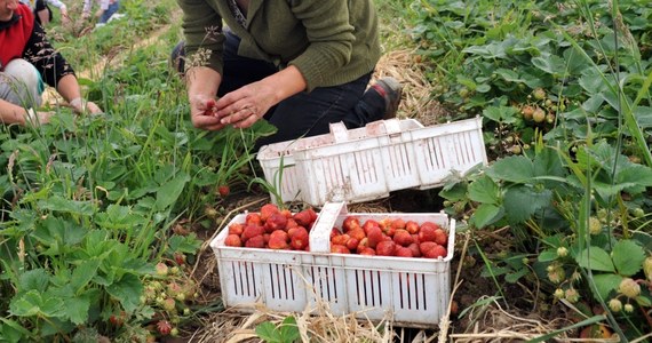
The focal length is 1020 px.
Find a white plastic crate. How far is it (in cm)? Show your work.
Pixel: (339, 276)
Edges: (220, 271), (448, 280)
Apparent size = √((448 - 220)² + (280 - 271)²) = 228 px
Real size ≈ 36.4 cm
Distance from the camera = focal length × real size / apparent size = 1020 × 36.4 / 228 = 162.8 cm
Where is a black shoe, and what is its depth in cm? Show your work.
Pixel: (389, 95)
Edges: (386, 77), (392, 117)
Apparent size = √((392 - 386)² + (117 - 77)²) = 40 px
Real size ≈ 9.5 cm
Distance from the camera = focal length × real size / apparent size = 1020 × 9.5 / 40 = 242.2 cm
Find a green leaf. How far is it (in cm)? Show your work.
Pixel: (36, 305)
Edges: (9, 304), (64, 305)
Apparent size = √((64 - 9)² + (305 - 304)²) = 55 px
Real size ≈ 7.8 cm
Distance from the camera = focal length × real size / apparent size = 1020 × 7.8 / 55 = 144.7 cm
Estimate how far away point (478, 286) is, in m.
1.68
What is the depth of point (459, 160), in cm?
191.7
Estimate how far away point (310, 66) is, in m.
2.10
